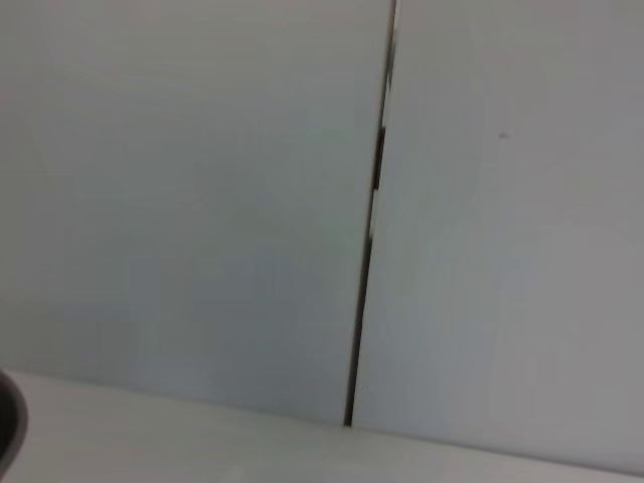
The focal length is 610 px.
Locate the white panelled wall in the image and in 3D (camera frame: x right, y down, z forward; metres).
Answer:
[202, 201], at (-0.086, -0.028, 0.417)

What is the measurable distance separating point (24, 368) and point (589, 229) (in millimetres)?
406

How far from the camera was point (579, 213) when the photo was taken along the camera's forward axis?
371 mm

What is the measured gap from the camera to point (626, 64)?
14.11 inches

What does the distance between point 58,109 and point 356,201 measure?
0.225 m

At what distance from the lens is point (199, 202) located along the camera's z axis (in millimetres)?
418

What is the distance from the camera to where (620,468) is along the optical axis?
1.269ft

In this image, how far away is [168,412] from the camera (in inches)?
16.68

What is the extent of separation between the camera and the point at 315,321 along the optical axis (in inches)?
16.06

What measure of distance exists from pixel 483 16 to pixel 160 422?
12.97 inches

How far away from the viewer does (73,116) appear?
0.435m

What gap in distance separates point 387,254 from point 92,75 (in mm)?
241

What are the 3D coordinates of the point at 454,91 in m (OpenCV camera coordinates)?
(0.077, -0.094, 0.378)

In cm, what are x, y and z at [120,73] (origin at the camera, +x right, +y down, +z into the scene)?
(-14.4, -11.7, 42.5)

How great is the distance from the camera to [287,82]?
39.9 centimetres
